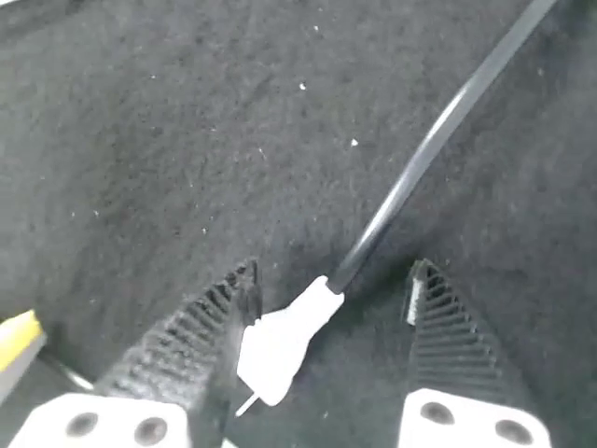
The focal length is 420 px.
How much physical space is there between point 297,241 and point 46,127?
101 millimetres

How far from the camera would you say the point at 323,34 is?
0.128m

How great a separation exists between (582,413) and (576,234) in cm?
4.8

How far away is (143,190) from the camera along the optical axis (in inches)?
5.67

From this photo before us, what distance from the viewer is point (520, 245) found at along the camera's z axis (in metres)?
0.116

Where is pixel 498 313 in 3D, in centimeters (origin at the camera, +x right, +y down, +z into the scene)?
(5.7, 2.6, 11.7)

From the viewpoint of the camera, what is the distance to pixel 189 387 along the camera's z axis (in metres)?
0.083

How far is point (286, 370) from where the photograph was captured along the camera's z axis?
0.128m

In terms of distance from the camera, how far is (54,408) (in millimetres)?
73

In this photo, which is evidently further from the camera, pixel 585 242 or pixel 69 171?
pixel 69 171

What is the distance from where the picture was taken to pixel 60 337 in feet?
0.502

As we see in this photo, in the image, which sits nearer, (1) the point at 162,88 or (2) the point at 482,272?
(2) the point at 482,272

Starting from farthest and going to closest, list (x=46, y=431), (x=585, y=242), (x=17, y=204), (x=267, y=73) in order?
1. (x=17, y=204)
2. (x=267, y=73)
3. (x=585, y=242)
4. (x=46, y=431)

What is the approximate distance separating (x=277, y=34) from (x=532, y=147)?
0.266ft

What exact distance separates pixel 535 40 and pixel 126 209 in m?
0.134

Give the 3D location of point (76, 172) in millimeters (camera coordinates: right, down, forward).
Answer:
(-76, -16, 150)

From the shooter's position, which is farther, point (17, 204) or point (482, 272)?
point (17, 204)

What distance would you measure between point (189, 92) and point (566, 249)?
0.395 feet

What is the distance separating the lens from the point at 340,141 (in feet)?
0.418

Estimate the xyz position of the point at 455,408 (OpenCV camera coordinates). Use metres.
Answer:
(0.028, 0.033, 0.074)

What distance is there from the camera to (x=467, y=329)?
96 millimetres

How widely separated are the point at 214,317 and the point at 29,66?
12.2cm

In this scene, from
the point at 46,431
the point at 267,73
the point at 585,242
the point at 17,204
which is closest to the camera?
the point at 46,431
